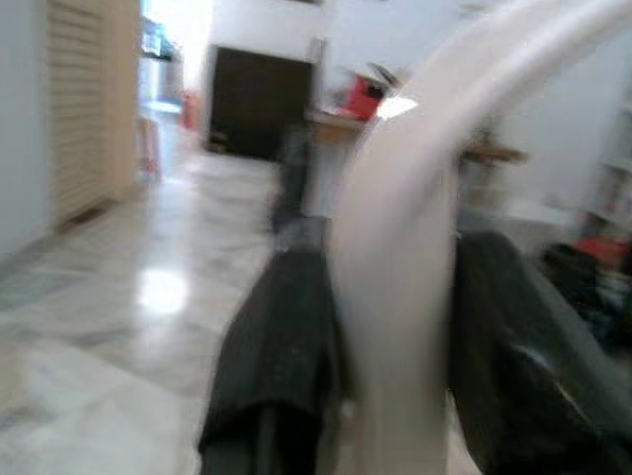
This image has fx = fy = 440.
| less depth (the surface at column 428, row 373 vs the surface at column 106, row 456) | the surface at column 428, row 373 |
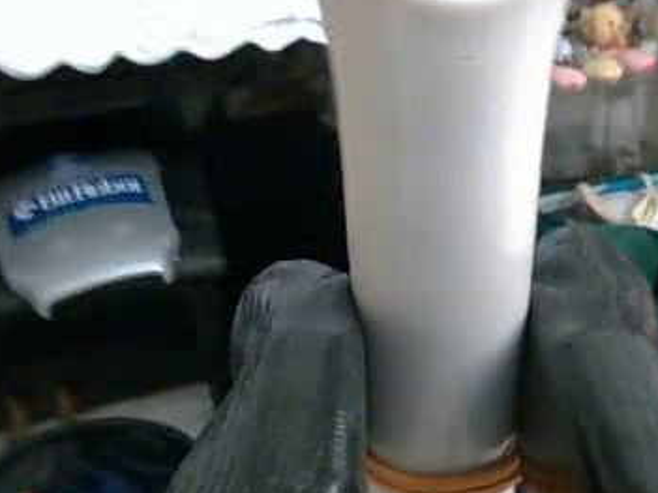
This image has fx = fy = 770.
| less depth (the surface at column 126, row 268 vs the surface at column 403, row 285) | the surface at column 403, row 285 |
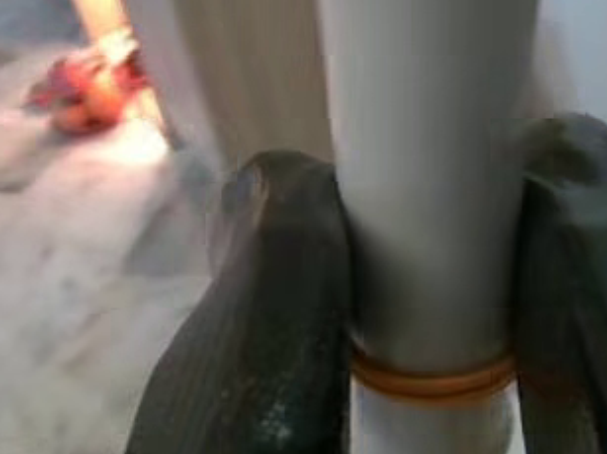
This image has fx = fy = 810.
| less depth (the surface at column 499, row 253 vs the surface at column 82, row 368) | the surface at column 499, row 253 |
